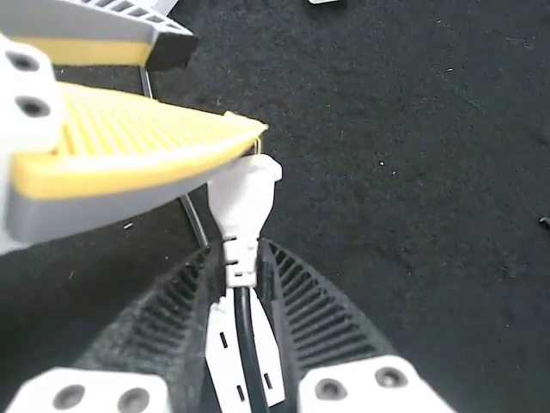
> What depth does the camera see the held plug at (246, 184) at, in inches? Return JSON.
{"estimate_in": 4.9}
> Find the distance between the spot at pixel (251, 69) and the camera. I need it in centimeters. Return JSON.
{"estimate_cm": 22.5}
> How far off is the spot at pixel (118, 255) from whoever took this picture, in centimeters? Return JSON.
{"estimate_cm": 18.2}
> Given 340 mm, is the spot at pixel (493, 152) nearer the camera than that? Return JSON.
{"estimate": true}
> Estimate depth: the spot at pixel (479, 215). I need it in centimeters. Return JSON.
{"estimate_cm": 22.5}
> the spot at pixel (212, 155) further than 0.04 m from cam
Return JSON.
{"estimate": true}
